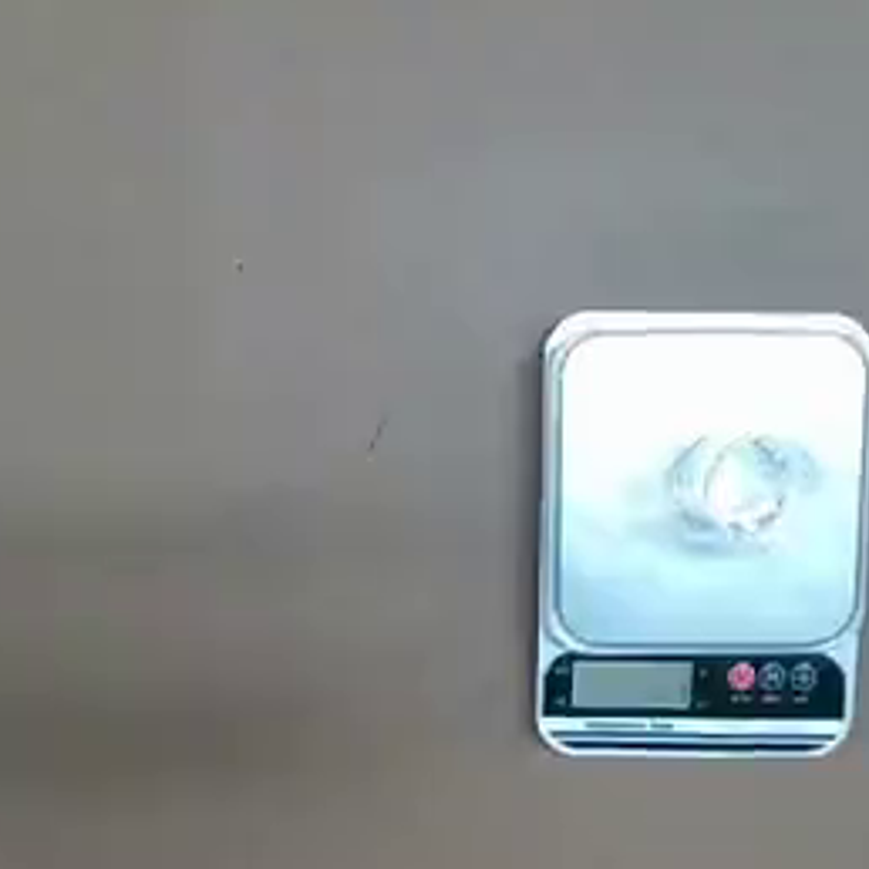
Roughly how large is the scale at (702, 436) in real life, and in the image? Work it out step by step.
Physical span: about 20.0 cm
Edge pixels: (701, 752), (710, 314)
Span in the image = sqrt((710 - 701)^2 + (752 - 314)^2) = 438 px
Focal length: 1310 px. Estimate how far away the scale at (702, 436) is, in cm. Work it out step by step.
Depth = focal length * physical span / span in the image = 1310 * 20.0 / 438 = 59.8 cm
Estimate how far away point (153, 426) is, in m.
0.609
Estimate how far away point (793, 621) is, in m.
0.584
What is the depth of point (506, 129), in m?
0.587
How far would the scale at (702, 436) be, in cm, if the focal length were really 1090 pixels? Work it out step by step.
Depth = focal length * physical span / span in the image = 1090 * 20.0 / 438 = 49.8 cm
